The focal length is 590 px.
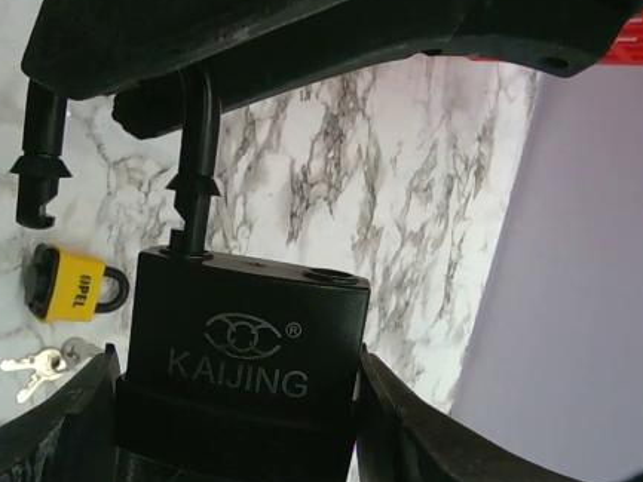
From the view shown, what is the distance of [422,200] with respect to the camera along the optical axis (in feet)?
2.073

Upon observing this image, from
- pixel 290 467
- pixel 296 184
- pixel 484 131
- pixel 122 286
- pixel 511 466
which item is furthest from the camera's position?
pixel 484 131

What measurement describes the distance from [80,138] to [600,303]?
1.802 feet

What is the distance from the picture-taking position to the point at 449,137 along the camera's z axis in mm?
648

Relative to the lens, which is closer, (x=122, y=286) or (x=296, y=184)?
(x=122, y=286)

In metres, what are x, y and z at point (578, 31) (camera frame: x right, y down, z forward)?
(0.060, -0.049, 0.147)

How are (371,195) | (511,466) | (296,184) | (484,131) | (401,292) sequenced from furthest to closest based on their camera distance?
(484,131)
(401,292)
(371,195)
(296,184)
(511,466)

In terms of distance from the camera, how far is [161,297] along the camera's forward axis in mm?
124

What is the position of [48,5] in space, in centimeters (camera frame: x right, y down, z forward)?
(-4.7, -4.0, 9.8)

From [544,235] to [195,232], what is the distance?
657mm

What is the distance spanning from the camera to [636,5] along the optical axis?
5.59 inches

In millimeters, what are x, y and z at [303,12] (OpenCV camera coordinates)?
(-3, -37, 98)

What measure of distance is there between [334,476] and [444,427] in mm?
43

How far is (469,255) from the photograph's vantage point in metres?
0.709

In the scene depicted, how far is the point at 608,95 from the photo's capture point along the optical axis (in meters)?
0.710

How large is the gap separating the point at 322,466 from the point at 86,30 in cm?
9.8

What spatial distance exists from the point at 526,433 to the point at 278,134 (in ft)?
1.458

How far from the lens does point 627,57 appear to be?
0.515 m

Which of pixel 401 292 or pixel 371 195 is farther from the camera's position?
pixel 401 292

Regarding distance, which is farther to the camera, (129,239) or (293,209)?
(293,209)

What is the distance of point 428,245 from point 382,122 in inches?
6.01

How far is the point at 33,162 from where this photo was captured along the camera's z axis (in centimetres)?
11.9

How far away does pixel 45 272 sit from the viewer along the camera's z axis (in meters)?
0.349
